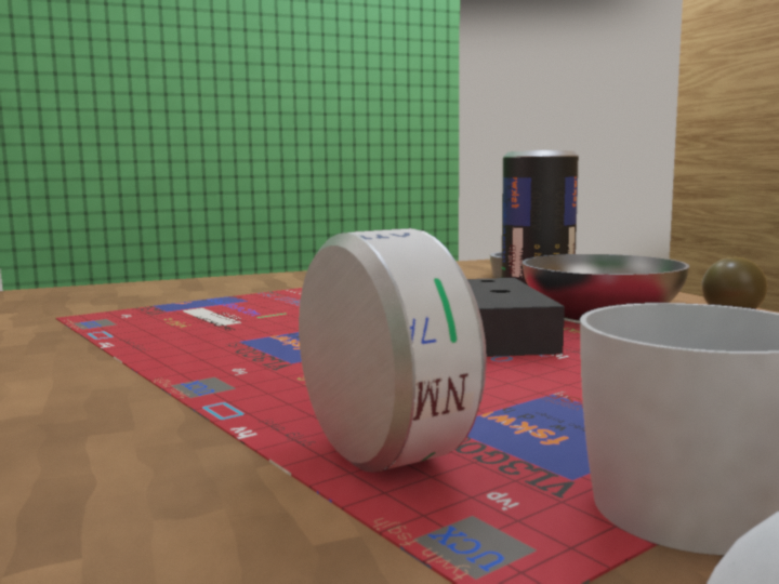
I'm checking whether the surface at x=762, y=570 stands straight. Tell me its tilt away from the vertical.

40°

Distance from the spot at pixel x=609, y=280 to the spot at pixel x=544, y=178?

16.9 cm

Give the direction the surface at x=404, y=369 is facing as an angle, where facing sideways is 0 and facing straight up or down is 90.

5°

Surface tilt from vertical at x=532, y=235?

0°

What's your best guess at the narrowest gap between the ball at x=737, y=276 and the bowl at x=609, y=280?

1.5 cm

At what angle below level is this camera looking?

10°

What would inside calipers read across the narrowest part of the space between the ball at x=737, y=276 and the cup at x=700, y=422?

28.0 cm

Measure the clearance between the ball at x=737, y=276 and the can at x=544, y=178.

12.6 cm

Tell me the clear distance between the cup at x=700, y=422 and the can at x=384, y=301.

3.0 cm

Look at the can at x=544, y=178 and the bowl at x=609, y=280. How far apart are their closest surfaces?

4.3 cm

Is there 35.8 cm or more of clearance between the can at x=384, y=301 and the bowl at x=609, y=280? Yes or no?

No

